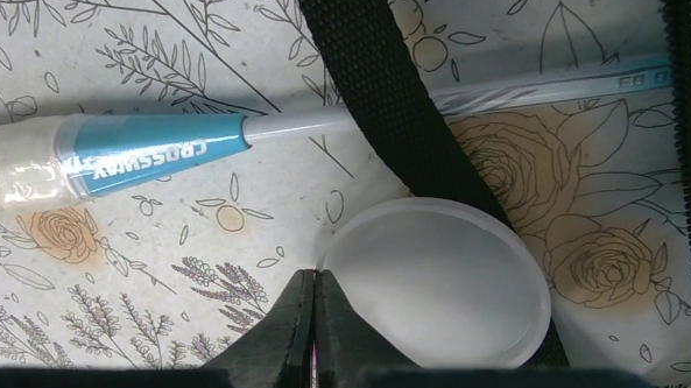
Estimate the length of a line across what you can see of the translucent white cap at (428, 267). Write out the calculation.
Real span ≈ 6.1 cm
Endpoints: (365, 211), (530, 356)
Span in the image = √((530 − 365)² + (356 − 211)²) = 220 px
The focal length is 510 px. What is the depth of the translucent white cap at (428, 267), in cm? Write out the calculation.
Distance = focal length × real span ÷ span in the image = 510 × 6.1 ÷ 220 = 14.1 cm
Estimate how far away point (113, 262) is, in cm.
17.7
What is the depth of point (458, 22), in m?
0.116
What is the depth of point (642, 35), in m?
0.109
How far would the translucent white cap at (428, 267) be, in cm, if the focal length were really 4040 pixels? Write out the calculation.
Distance = focal length × real span ÷ span in the image = 4040 × 6.1 ÷ 220 = 112.0 cm
